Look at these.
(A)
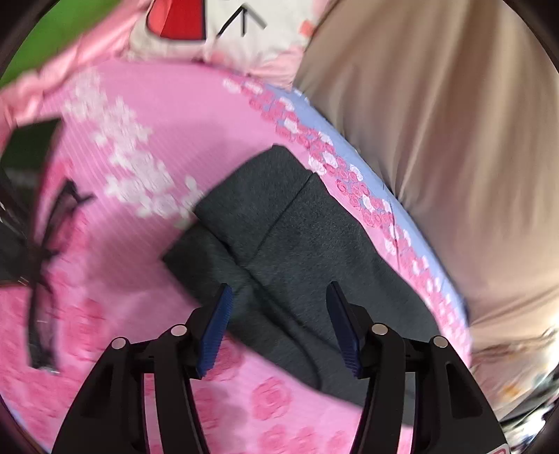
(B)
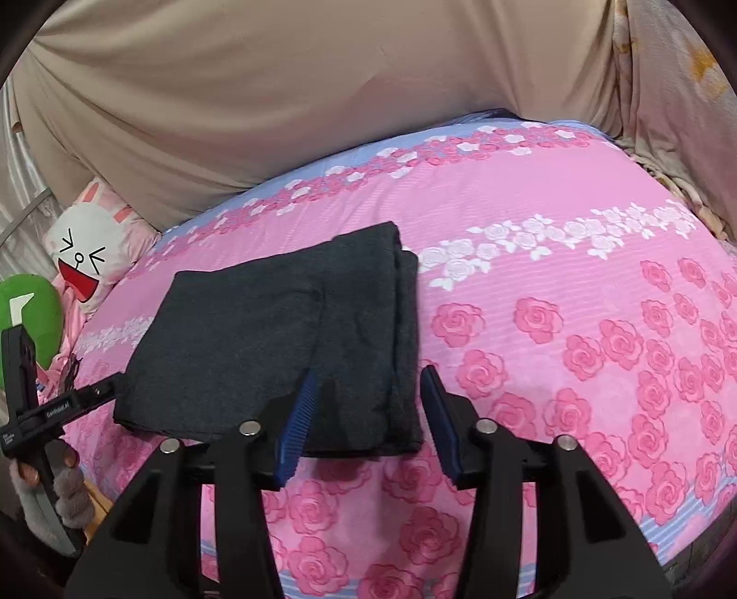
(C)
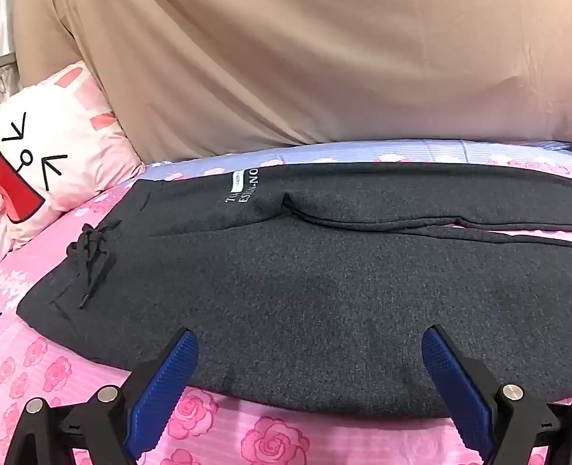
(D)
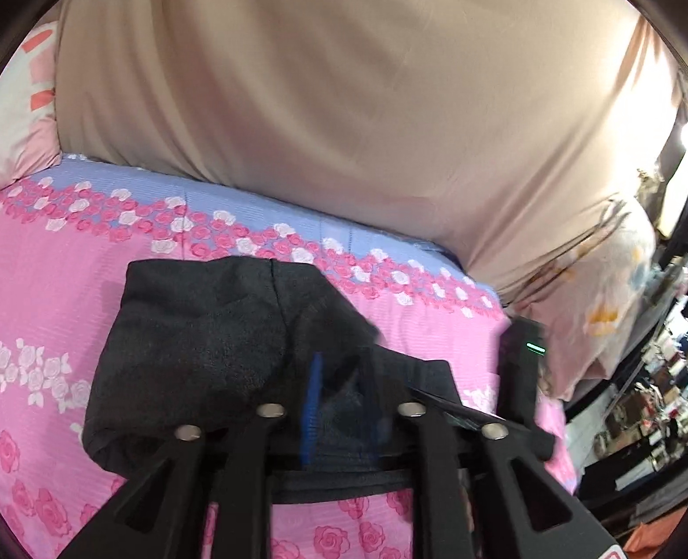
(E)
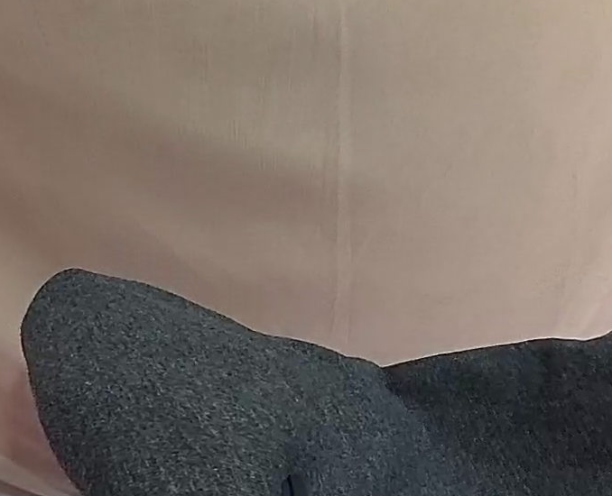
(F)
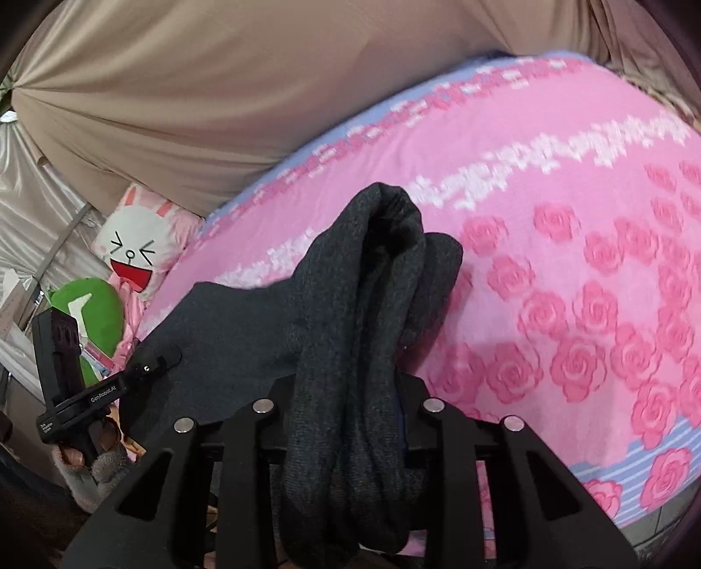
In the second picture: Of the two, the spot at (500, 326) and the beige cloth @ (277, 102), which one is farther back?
The beige cloth @ (277, 102).

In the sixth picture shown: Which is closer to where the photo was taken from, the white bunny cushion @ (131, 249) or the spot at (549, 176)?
The spot at (549, 176).

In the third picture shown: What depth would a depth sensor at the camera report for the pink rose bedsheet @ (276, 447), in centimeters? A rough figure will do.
Approximately 12 cm.

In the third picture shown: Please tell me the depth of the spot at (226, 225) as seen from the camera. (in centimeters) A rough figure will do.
Approximately 31 cm.

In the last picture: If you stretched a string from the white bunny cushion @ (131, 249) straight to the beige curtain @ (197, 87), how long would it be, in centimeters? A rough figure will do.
Approximately 57 cm.

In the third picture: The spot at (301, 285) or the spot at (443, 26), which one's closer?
The spot at (301, 285).

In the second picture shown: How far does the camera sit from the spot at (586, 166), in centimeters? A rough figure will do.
Approximately 28 cm.

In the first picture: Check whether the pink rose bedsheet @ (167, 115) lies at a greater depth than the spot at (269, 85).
Nope.

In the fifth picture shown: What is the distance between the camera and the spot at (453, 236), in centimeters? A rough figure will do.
Approximately 34 cm.

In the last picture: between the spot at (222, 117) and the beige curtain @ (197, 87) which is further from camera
The spot at (222, 117).

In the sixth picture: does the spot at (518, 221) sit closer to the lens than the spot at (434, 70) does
Yep.

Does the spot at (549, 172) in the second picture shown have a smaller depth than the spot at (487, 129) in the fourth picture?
Yep.

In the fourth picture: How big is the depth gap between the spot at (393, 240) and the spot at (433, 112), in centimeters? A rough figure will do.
Approximately 25 cm.

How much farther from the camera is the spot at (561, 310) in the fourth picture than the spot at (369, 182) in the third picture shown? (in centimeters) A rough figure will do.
21 cm.

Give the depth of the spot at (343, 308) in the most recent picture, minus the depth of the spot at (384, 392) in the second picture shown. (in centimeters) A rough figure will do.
-5 cm.

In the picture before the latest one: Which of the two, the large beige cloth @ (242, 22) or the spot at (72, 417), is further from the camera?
The large beige cloth @ (242, 22).

